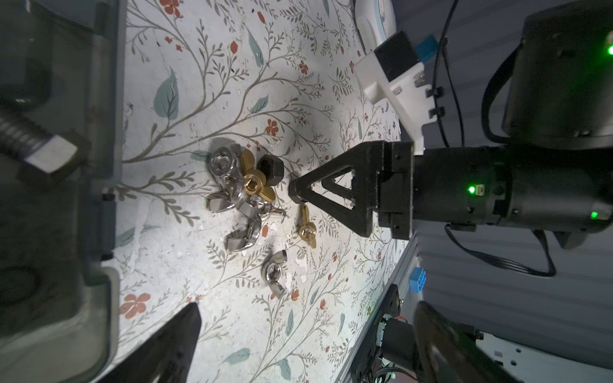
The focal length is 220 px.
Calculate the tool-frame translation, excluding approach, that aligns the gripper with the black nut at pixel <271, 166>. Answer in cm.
2.8 centimetres to the left, then 2.3 centimetres up
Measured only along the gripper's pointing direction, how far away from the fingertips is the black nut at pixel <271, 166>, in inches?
4.4 inches
